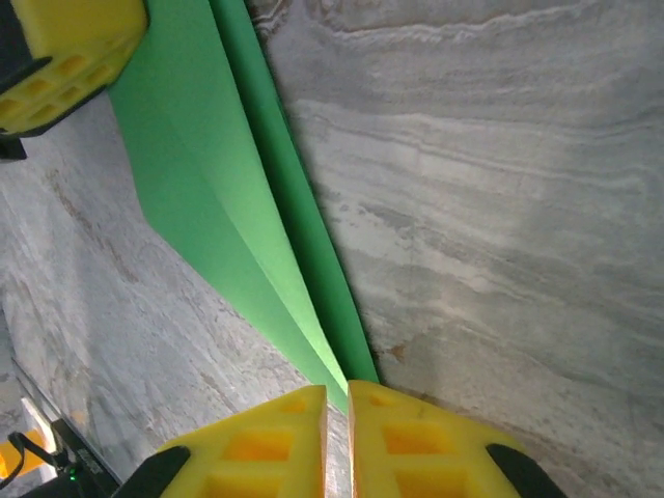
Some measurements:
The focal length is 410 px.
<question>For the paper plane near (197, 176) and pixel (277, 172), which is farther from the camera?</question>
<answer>The paper plane near (197, 176)</answer>
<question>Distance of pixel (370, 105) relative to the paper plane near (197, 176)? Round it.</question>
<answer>0.07 m</answer>
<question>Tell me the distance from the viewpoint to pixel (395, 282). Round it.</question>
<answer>0.09 m</answer>
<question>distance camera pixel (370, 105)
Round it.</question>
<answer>0.09 m</answer>
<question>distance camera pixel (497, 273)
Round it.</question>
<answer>0.08 m</answer>
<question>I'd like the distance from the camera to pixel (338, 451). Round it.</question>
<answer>0.12 m</answer>
